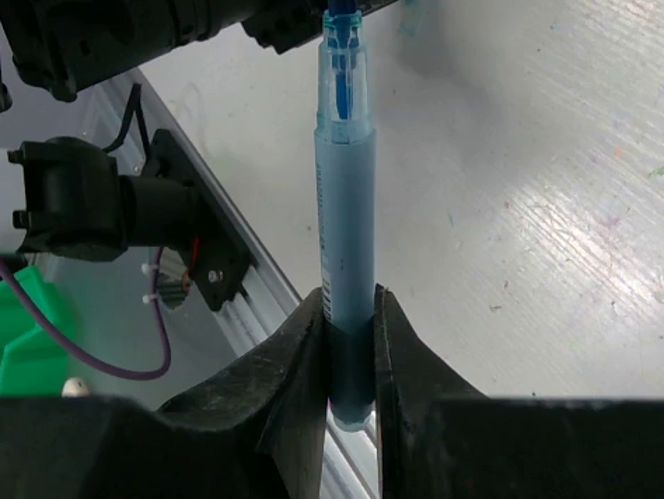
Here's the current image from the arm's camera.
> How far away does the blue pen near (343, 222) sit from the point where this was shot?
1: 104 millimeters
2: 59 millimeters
1: 104 millimeters
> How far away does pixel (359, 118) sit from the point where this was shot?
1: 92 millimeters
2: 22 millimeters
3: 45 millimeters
1: 92 millimeters
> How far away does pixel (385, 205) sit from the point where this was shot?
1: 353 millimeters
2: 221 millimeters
1: 353 millimeters
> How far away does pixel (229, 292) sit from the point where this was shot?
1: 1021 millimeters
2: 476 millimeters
2: 476 millimeters
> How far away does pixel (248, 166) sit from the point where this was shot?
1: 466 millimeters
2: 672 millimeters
1: 466 millimeters
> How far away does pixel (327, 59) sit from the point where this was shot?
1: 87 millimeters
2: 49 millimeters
1: 87 millimeters
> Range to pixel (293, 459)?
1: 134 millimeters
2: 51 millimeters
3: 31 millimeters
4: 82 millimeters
4: 82 millimeters
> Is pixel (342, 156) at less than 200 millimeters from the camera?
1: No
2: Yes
2: Yes
